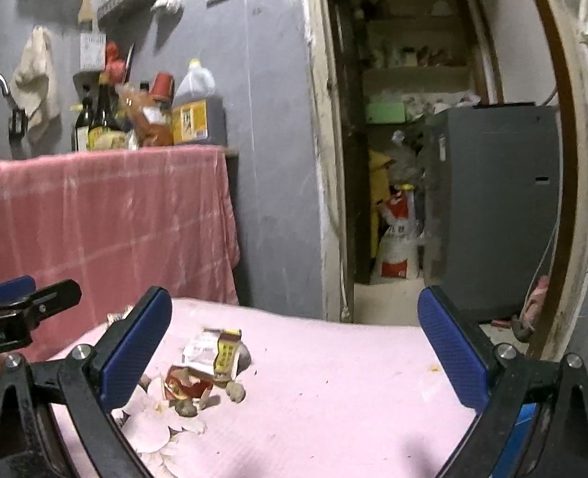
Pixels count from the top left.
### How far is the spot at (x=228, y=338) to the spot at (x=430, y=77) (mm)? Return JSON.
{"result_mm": 1948}

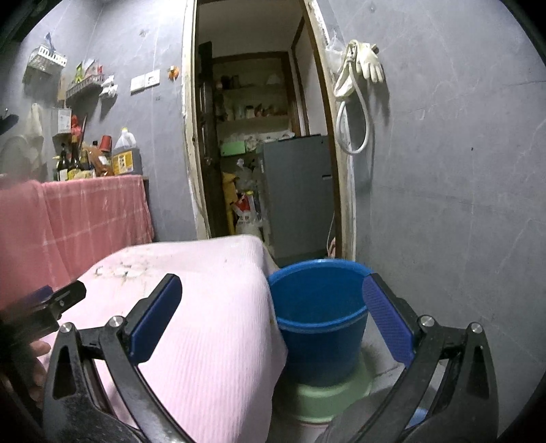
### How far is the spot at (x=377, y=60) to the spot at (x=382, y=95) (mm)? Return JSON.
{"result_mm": 159}

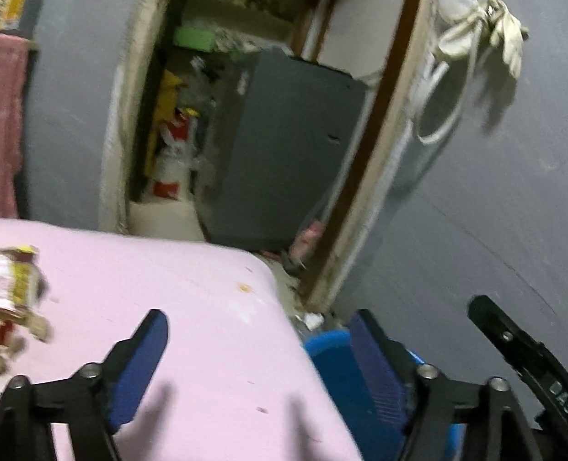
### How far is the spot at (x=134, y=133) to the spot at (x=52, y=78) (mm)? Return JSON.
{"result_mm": 254}

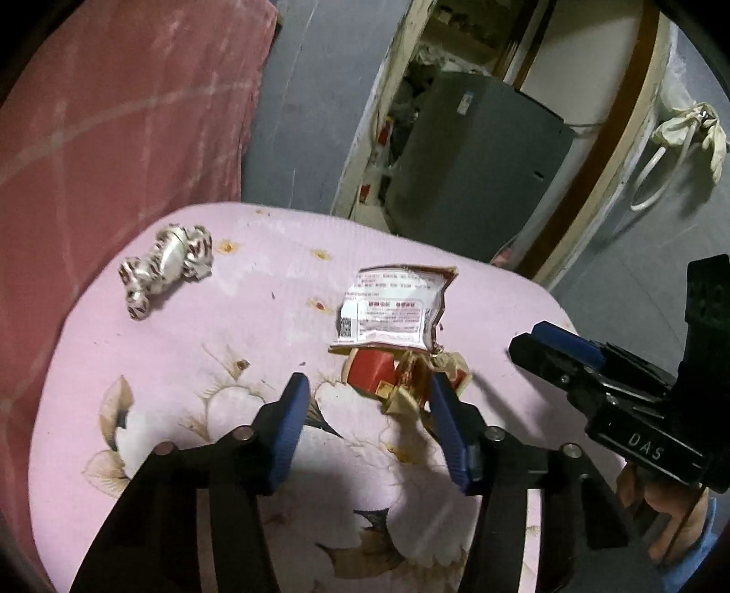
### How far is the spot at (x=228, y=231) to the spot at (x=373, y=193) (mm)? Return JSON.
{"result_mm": 1438}

